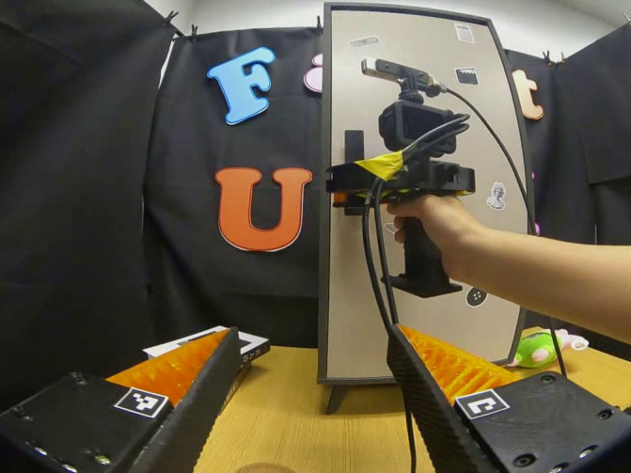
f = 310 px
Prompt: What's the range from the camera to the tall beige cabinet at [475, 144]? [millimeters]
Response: Approx. 443 mm

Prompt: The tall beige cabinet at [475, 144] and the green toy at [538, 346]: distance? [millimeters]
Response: Approx. 536 mm

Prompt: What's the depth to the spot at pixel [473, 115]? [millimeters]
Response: Approx. 440 mm

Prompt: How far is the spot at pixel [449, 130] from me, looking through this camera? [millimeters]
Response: Approx. 272 mm

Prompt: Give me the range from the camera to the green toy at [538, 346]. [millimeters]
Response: Approx. 509 mm

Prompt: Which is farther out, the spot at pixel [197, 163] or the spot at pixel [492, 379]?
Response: The spot at pixel [197, 163]

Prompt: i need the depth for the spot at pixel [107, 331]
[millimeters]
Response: Approx. 748 mm

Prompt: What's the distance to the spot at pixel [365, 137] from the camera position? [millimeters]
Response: Approx. 456 mm

